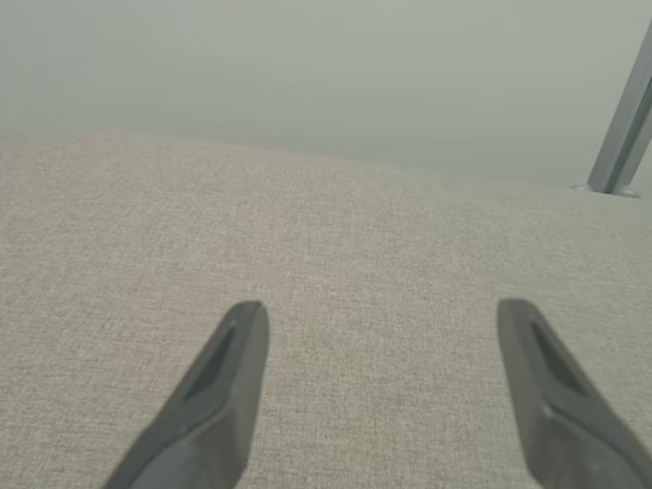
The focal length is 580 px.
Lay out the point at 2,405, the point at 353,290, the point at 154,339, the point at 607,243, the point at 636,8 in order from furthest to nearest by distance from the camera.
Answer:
the point at 636,8 → the point at 607,243 → the point at 353,290 → the point at 154,339 → the point at 2,405

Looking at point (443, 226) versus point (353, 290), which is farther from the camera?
point (443, 226)

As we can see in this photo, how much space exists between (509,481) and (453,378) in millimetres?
53

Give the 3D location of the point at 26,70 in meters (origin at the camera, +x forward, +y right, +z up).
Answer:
(0.728, -0.353, 0.206)

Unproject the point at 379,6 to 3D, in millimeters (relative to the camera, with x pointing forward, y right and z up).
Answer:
(653, 60, 268)

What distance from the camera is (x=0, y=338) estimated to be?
275mm

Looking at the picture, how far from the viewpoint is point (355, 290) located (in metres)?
0.312

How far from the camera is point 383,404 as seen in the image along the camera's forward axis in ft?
0.822

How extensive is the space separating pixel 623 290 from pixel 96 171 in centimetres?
35.2

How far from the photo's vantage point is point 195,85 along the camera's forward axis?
722 millimetres

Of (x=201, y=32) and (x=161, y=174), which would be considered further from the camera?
(x=201, y=32)

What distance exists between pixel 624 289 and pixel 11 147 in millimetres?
434

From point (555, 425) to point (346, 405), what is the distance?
182mm

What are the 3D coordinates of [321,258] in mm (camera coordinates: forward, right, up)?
(335, -2, -9)

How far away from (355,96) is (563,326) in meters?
0.482

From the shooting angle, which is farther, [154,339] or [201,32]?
[201,32]

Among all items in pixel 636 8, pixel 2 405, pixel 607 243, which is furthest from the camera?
pixel 636 8

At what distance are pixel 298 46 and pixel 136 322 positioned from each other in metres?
0.487

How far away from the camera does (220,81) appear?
716mm

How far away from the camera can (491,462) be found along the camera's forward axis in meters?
0.230

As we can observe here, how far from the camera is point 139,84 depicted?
726 mm

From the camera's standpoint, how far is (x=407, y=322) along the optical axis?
29.2 cm

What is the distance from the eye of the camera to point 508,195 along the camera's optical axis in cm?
43.5
